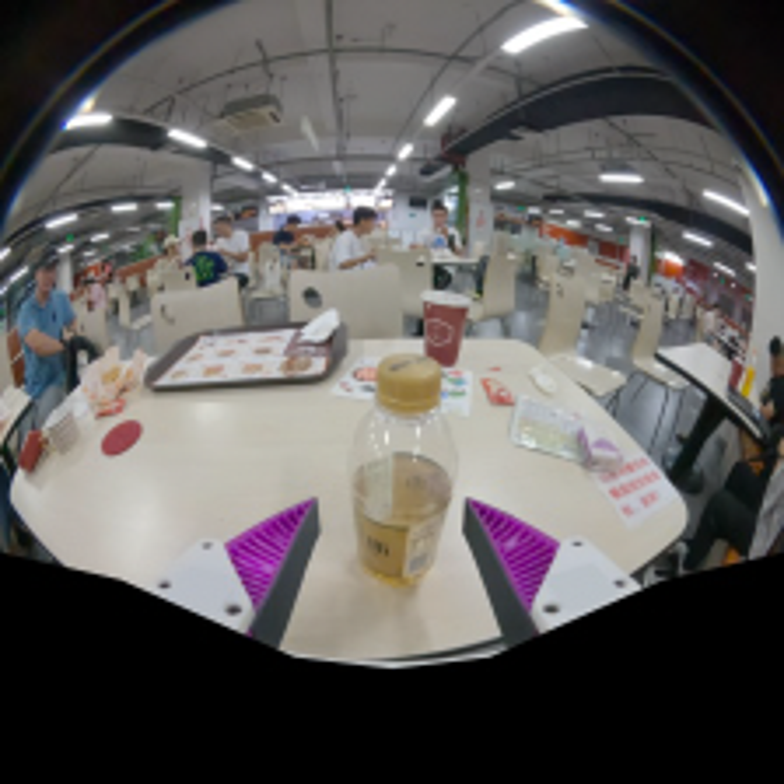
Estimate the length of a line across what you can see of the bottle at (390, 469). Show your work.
Real span ≈ 5.1 cm
Opposite edges: (351, 469), (456, 469)
Span in pixels = 456 - 351 = 105 px
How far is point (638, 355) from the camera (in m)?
1.396
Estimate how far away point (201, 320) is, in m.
0.797
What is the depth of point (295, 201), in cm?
632.7
